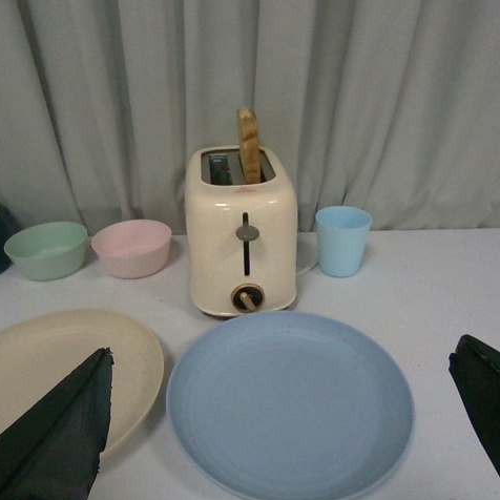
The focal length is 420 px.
(1) the blue plate seen at (289, 402) or the beige plate seen at (21, 383) closer to fingers
Solution: Closest is the blue plate.
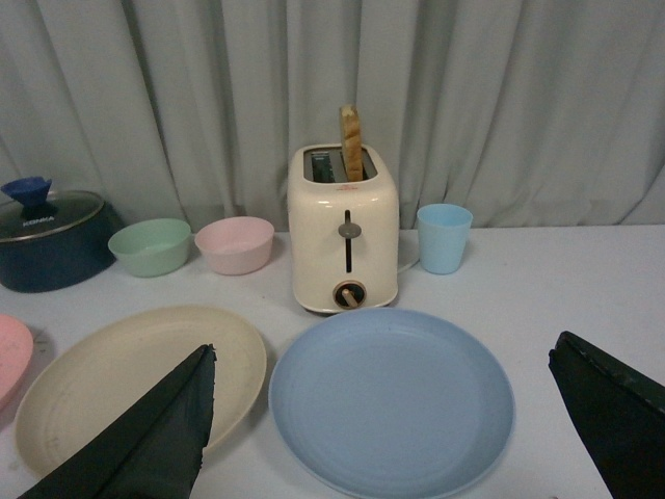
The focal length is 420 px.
(2) the beige plate seen at (114, 374) or the blue plate seen at (392, 400) closer to fingers
Solution: Closest is the blue plate.
